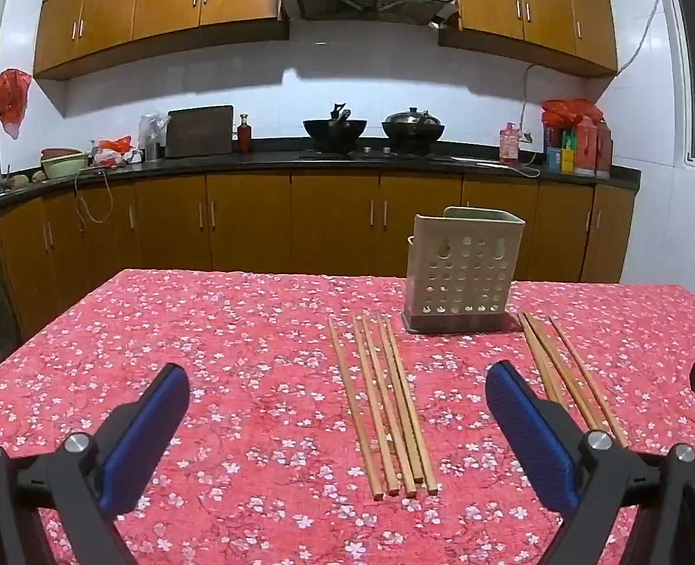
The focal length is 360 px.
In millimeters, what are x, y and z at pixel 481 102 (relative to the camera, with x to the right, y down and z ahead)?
(819, -1073, 1864)

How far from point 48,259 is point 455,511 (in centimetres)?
176.5

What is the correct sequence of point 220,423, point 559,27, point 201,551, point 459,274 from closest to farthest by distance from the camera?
point 201,551 → point 220,423 → point 459,274 → point 559,27

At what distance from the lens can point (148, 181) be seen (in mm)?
1406

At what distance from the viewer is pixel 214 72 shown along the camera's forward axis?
173.2cm

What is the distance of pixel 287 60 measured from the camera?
5.711ft

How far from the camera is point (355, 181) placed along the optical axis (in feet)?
4.831

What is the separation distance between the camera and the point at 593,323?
44.0cm

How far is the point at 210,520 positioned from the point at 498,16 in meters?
2.112

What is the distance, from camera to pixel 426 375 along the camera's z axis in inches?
13.59

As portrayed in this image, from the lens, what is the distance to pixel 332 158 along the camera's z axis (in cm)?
150.2

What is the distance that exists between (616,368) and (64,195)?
2006 millimetres

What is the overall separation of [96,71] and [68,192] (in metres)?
1.025

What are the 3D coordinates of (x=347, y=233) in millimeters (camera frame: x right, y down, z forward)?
(0, -212, 1554)

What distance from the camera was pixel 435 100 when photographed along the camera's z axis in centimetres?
185.7

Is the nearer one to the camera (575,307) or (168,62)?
(575,307)

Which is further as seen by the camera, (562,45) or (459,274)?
(562,45)
